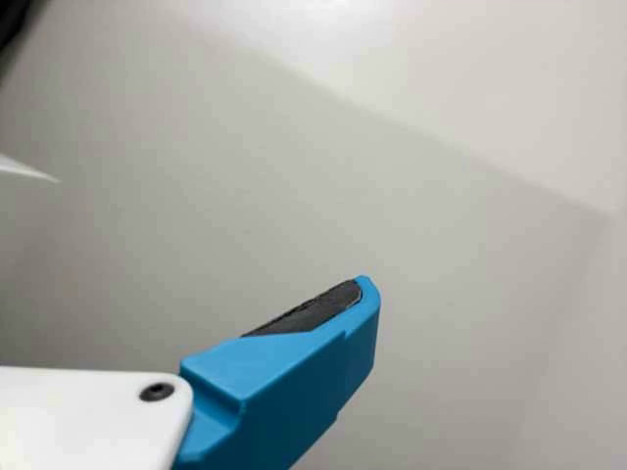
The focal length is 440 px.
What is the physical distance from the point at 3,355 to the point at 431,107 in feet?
2.72

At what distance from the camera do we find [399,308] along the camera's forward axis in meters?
0.74

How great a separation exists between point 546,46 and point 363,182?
38.5 centimetres

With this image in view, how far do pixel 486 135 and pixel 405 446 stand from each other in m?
0.54

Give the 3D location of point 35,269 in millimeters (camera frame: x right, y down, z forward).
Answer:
(-463, 59, 741)

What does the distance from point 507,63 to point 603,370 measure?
534 mm

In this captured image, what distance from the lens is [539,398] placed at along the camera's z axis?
736 millimetres

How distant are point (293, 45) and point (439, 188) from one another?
1.132 ft

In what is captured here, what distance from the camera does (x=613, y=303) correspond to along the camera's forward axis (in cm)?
73.7

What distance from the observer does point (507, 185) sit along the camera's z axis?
2.439 ft

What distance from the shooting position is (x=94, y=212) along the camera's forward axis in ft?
2.44

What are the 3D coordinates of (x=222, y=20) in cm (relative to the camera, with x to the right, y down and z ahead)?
(-15.3, -36.3, 75.2)

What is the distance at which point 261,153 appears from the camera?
745 mm

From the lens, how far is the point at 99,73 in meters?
0.75

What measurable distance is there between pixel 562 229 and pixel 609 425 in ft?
1.07

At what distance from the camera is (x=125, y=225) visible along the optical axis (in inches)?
29.22

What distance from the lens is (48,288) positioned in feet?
2.43

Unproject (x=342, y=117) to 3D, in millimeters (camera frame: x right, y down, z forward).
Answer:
(49, -197, 747)
